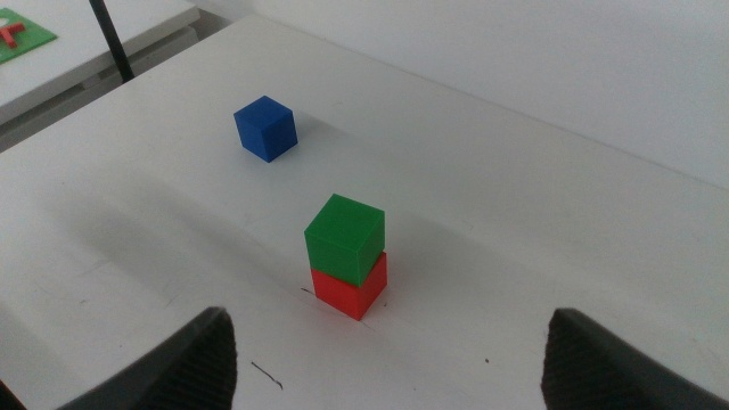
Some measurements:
In reality, the blue cube at (264, 119) is 7.2 centimeters wide.
In this photo, of the blue cube at (264, 119) and the green cube at (345, 231), the one closer to the camera is the green cube.
The estimated distance from the green cube at (345, 231) to the thin dark pole at (122, 60) is 55.7 centimeters.
The photo places the thin dark pole at (122, 60) at a depth of 78.1 centimeters.
